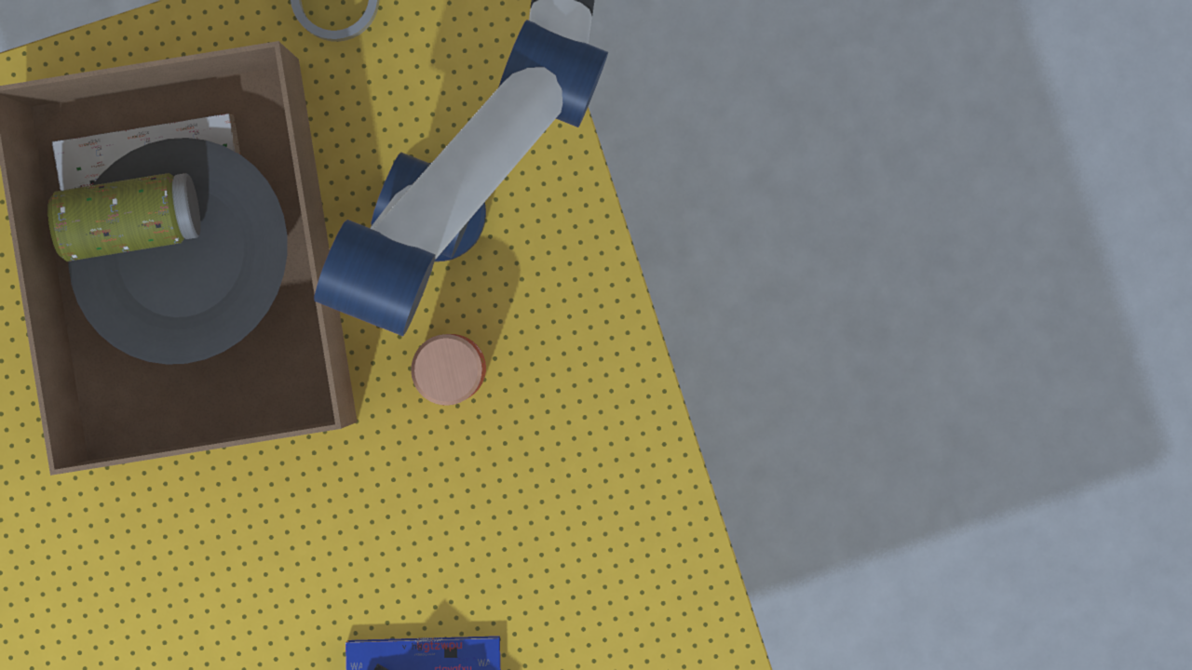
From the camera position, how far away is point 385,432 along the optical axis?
8.771 ft

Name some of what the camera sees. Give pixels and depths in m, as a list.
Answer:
- can [448,368]: 2.563 m

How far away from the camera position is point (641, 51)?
11.870ft

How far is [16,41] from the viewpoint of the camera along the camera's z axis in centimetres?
361.7

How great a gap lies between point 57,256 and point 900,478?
1435 millimetres

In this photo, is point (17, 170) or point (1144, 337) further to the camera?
point (1144, 337)

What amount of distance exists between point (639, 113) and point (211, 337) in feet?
3.861

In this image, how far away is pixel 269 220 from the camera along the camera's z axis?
259.4 cm

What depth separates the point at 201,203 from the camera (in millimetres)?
2619

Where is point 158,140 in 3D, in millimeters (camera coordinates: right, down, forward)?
(-467, -207, 2623)

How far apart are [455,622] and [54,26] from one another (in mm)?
1376

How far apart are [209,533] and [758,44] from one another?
51.97 inches

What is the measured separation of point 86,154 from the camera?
8.624 ft

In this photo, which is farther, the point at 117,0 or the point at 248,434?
the point at 117,0

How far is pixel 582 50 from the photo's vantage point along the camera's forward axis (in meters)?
2.426

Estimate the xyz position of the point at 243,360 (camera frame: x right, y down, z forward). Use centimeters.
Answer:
(-38.3, 2.8, 267.0)

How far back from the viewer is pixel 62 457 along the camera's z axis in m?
2.550

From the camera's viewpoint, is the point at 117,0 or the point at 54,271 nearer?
the point at 54,271
